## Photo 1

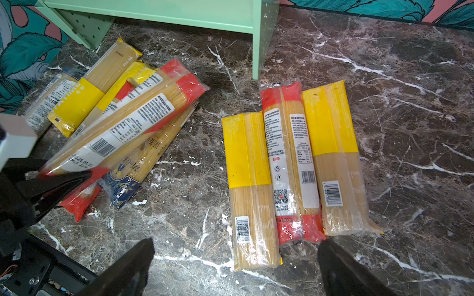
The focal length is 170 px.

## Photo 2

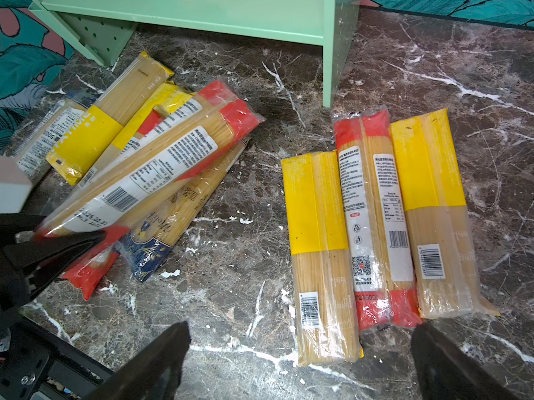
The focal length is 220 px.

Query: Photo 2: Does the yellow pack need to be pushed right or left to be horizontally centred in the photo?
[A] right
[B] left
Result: B
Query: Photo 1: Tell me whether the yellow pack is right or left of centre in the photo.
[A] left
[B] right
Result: B
